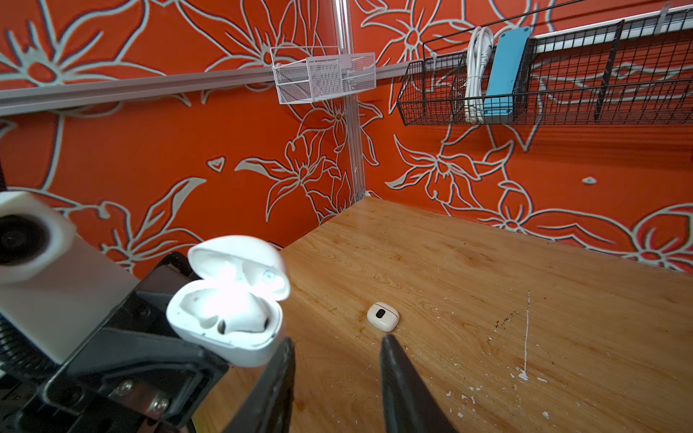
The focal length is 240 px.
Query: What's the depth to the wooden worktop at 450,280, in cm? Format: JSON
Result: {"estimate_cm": 50.7}
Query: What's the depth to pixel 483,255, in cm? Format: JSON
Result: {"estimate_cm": 55.5}
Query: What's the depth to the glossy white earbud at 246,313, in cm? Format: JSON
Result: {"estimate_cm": 9.7}
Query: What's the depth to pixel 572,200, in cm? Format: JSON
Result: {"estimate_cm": 54.1}
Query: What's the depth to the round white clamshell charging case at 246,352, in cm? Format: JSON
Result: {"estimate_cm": 9.4}
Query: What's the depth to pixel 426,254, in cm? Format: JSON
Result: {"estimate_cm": 58.7}
